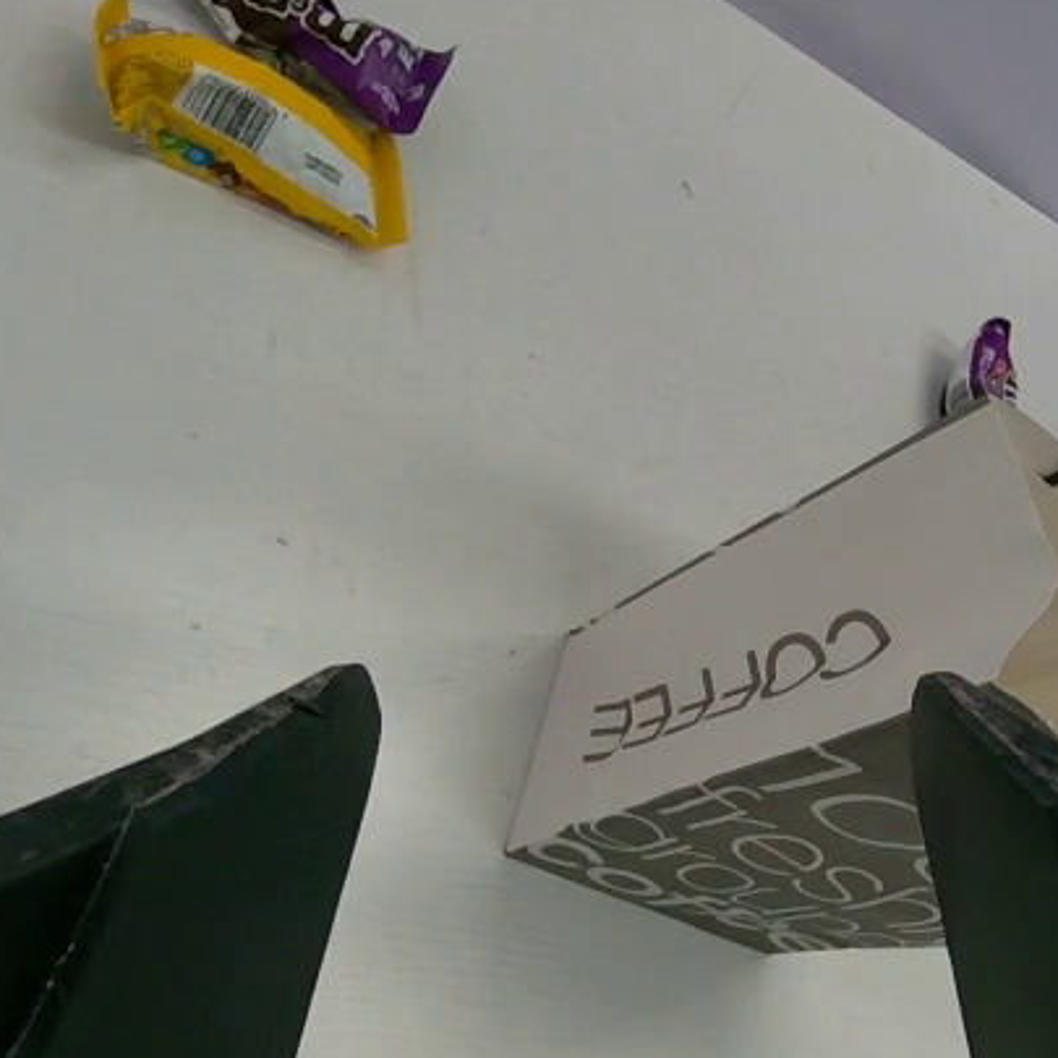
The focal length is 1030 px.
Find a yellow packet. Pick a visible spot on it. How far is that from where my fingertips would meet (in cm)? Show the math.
Where the fingertips would meet: at (638, 692), depth ≈ 14.9 cm
Yellow packet: at (210, 111), depth ≈ 36.8 cm
Forward = object depth − fingertip depth = 36.8 − 14.9 = 21.9 cm
Right of the fingertips ≈ -16.3 cm
Down from the fingertips ≈ -18.6 cm
Total distance = √(forward² + right² + down²) = √(21.9² + (-16.3)² + (-18.6)²) = 33.0 cm
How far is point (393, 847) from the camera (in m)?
0.352
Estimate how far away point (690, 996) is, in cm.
39.8
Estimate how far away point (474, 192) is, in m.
0.469
